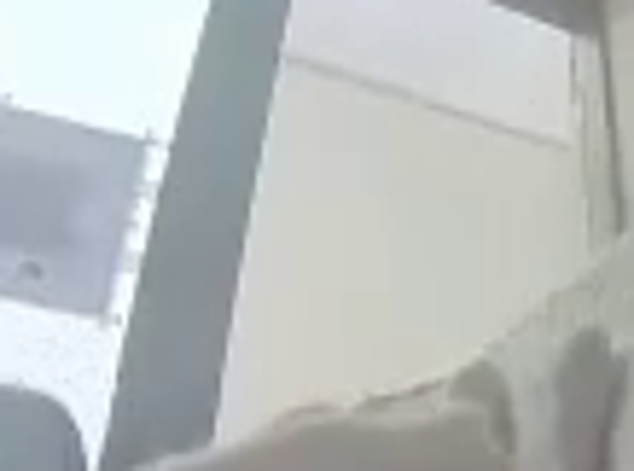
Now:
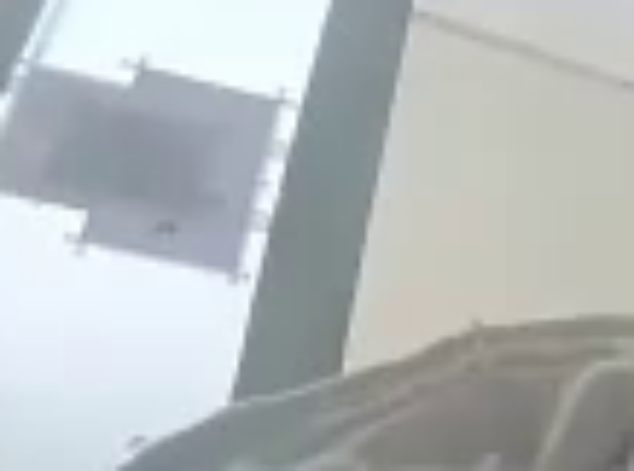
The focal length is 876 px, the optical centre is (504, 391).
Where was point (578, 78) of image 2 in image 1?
[447, 118]
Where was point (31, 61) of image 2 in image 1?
out of view
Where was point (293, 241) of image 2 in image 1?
[164, 282]
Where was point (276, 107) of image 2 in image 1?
[144, 147]
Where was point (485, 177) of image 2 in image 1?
[357, 216]
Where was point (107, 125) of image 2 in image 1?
out of view
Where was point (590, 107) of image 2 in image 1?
[459, 147]
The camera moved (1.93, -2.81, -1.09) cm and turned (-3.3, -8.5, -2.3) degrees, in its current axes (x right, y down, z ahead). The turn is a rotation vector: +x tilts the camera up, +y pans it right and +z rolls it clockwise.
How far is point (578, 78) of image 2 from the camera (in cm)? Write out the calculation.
Match in image 1: (447, 118)
Lens distortion: too large to triangulate
Estimated depth ≈ 210.7 cm
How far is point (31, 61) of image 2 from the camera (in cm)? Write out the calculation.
Match in image 1: out of view, so can't triangulate
Estimated depth ≈ 158.0 cm
